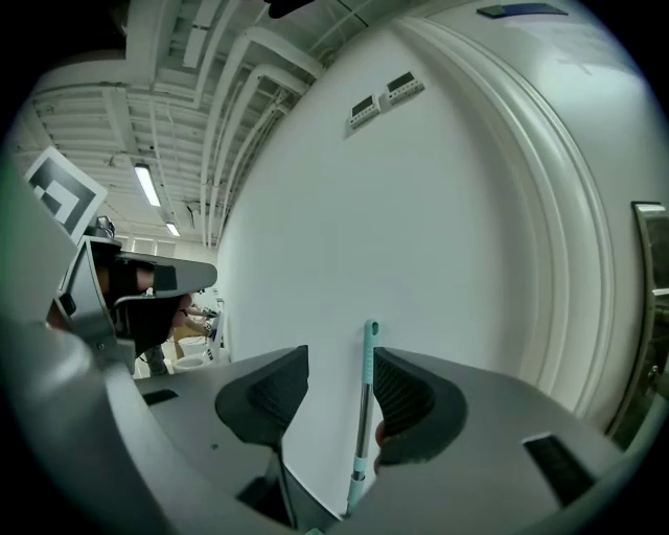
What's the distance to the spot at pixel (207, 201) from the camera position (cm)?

Approximately 211.9 centimeters.

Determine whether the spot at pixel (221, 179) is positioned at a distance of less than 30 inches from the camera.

No.

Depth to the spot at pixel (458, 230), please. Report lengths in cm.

Approximately 16.8 centimeters.

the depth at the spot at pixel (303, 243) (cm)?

Approximately 43.1 centimeters.

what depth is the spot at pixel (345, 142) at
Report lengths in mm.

Approximately 340 millimeters.

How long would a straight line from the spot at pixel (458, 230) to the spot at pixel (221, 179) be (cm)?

Approximately 248.6 centimeters.

